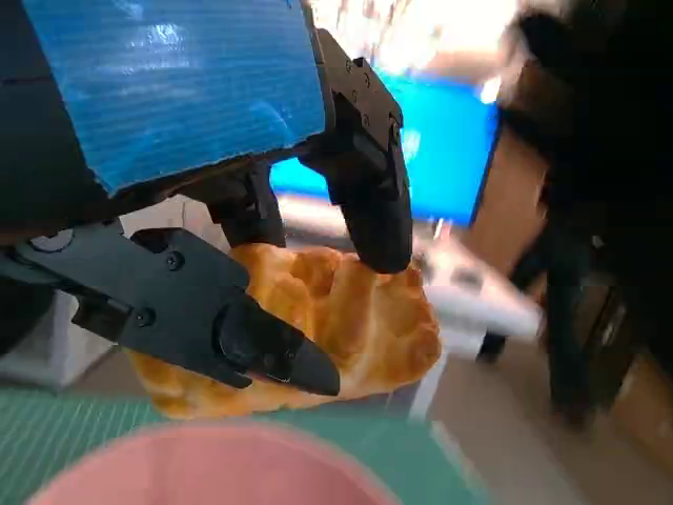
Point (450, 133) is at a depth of 1.091 meters.
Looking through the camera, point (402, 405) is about 1.327 meters away.
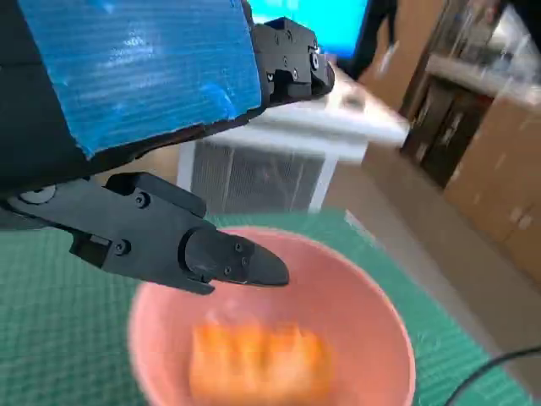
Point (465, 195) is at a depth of 2.573 meters.
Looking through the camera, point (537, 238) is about 2.039 meters away.
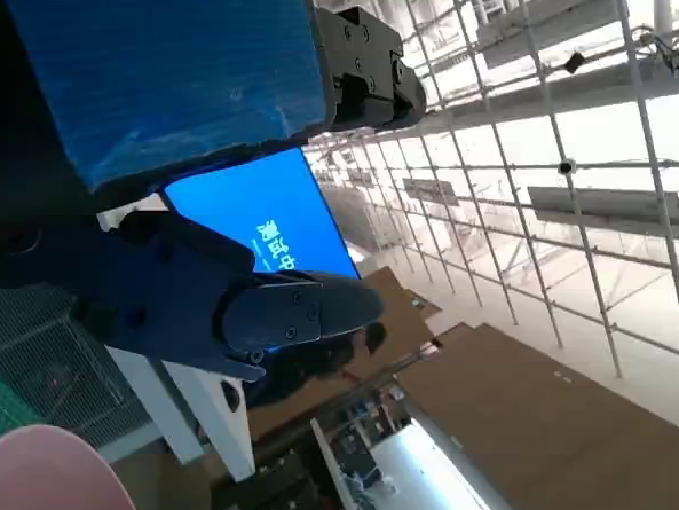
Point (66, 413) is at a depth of 1.170 meters.
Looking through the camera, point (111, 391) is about 1.186 meters away.
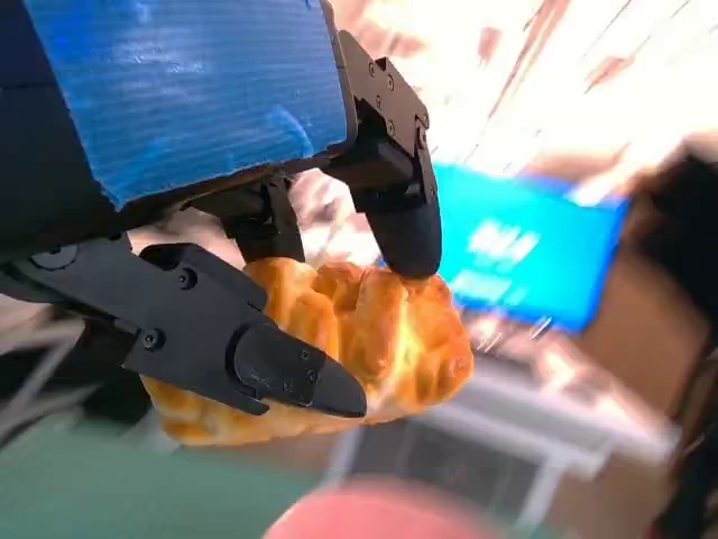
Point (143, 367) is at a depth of 0.076 meters.
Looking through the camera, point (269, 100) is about 0.065 meters away.
